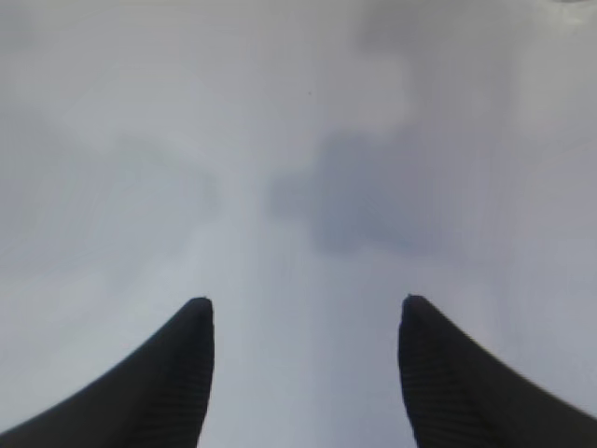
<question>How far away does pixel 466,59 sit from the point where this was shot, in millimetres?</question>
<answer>The camera is 251 millimetres from pixel 466,59.</answer>
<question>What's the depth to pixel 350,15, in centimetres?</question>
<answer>Pixel 350,15 sits about 24.7 centimetres away.</answer>
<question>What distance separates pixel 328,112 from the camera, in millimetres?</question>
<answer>Somewhere near 243 millimetres.</answer>
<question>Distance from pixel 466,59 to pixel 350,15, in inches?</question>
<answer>Best guess: 2.7 inches.</answer>
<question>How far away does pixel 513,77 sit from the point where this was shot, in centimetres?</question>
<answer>About 25.2 centimetres.</answer>
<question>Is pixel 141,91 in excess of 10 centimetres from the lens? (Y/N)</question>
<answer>Y</answer>
